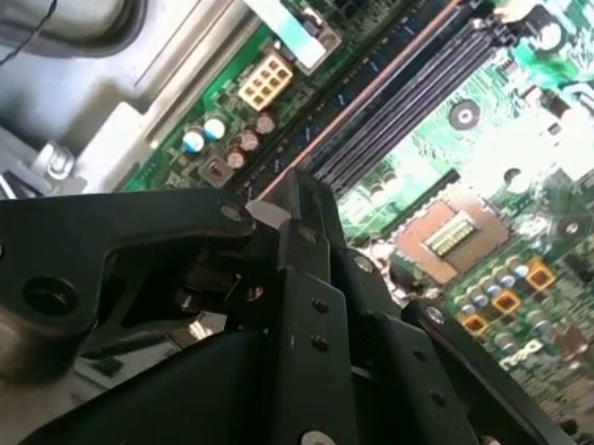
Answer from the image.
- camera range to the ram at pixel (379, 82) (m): 0.16
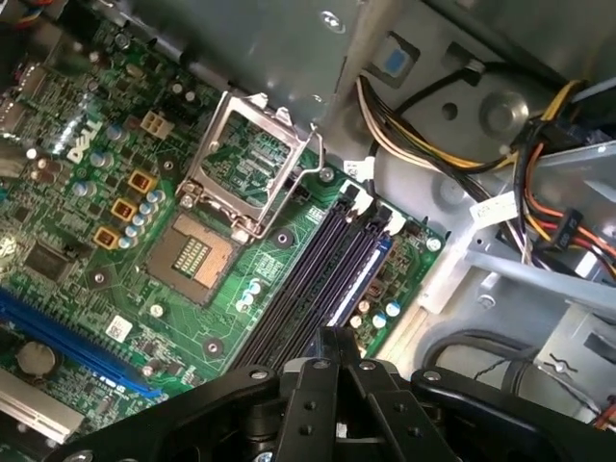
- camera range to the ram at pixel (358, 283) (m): 0.19
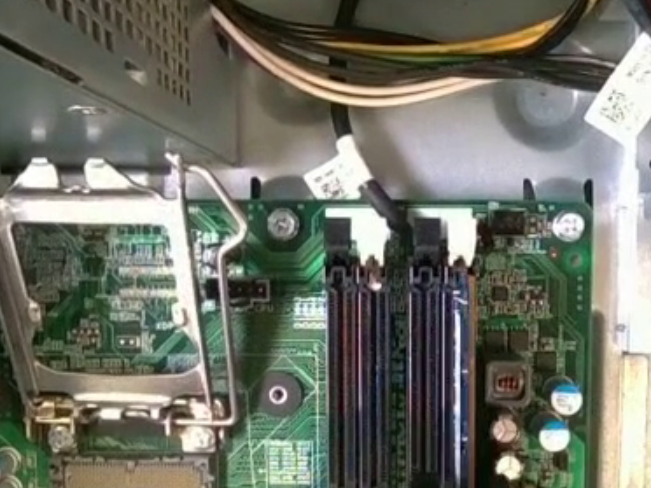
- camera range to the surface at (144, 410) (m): 0.17
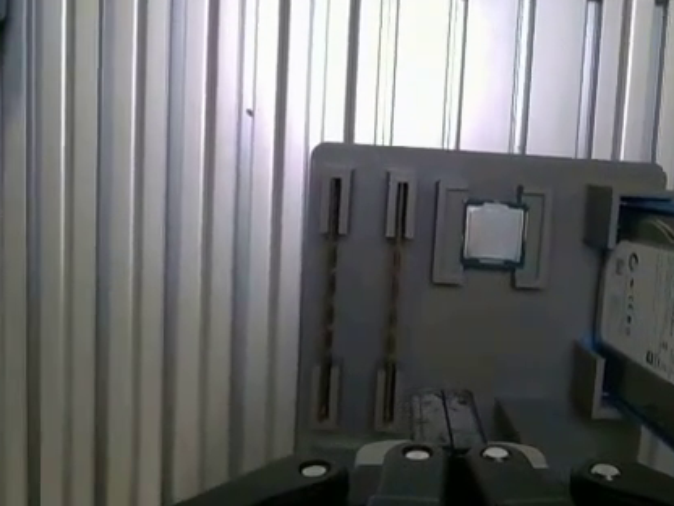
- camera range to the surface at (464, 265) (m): 0.36
